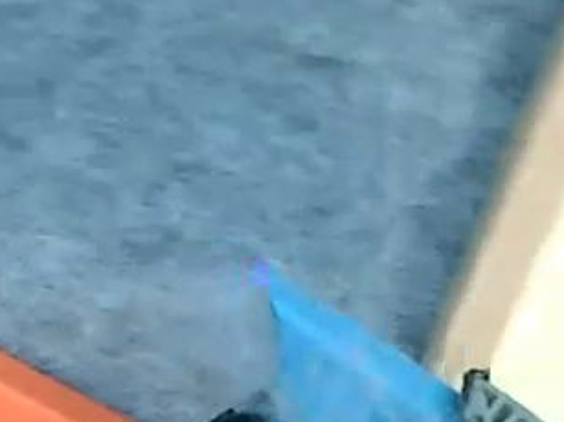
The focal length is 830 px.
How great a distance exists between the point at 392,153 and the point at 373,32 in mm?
19

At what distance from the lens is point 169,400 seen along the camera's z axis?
0.531 feet

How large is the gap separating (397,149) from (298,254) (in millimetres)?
26

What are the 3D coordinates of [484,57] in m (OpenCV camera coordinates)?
(0.031, -0.023, 0.128)

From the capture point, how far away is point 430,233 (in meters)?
0.140

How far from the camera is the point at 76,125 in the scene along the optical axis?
0.142 metres

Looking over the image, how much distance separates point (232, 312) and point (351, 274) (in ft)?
0.077

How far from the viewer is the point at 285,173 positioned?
140mm

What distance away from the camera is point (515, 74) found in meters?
0.128

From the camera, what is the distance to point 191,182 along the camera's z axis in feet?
0.469

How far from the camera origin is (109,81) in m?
0.138

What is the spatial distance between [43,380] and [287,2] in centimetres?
8.4

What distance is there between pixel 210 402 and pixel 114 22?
7.2cm

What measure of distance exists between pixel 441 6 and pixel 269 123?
0.033m

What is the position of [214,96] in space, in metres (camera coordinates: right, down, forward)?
(-0.011, -0.018, 0.136)

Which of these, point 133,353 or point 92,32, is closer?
point 92,32

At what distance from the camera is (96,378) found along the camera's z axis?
0.531 ft

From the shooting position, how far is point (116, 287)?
15.3 centimetres

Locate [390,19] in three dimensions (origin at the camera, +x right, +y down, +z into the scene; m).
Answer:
(0.016, -0.029, 0.128)

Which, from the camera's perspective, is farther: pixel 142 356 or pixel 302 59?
pixel 142 356
